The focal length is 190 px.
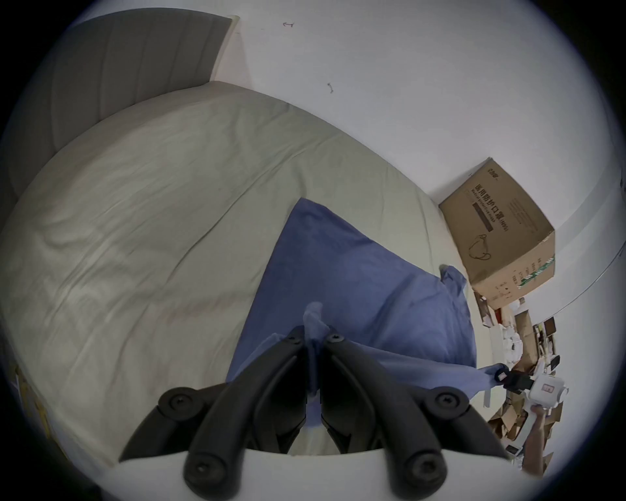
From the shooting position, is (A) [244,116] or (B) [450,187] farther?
(B) [450,187]

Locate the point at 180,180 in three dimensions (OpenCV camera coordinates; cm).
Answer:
(-21.6, -11.5, 23.7)

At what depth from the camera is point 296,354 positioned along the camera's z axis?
80mm

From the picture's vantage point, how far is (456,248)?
765 mm

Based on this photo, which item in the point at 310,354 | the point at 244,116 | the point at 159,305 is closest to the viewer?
the point at 310,354

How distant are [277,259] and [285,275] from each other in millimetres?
25

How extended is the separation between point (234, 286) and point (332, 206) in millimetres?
254

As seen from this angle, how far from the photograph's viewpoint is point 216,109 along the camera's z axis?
401 mm

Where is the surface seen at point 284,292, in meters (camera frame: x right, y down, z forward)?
(-0.036, 0.052, 0.231)

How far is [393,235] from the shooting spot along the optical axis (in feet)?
1.45

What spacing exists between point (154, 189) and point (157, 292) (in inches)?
6.55

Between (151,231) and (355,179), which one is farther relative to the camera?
(355,179)

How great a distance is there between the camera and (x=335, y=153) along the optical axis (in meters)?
0.56

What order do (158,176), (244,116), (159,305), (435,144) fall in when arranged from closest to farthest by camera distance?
(159,305), (158,176), (244,116), (435,144)

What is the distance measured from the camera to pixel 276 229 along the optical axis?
0.28 meters

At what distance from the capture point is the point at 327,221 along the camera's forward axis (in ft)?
1.12

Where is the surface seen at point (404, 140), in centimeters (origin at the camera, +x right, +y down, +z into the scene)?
(47.3, -57.4, 77.8)

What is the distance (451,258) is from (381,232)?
1.478 ft

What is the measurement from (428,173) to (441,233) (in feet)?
1.35

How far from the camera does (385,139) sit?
79.9 centimetres

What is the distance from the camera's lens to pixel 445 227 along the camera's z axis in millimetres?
808

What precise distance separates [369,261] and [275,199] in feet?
0.68

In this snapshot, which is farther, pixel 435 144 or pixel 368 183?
pixel 435 144
